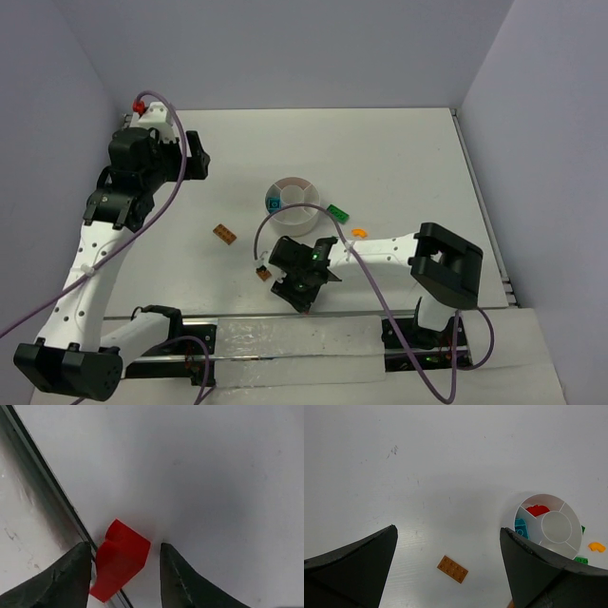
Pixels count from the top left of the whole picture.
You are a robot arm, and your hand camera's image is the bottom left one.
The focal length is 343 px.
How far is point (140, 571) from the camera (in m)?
0.160
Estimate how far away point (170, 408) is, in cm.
11.6
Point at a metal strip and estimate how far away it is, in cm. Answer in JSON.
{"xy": [23, 458], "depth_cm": 14.0}
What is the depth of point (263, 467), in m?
0.120
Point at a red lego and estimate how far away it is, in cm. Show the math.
Pixel: (119, 563)
Edge pixels: (96, 551), (134, 576)
Span in pixels = √((134 − 96)² + (576 − 551)²) = 45 px
Physical span ≈ 1.9 cm
Distance = focal length × physical span ÷ span in pixels = 343 × 1.9 ÷ 45 = 14.5 cm
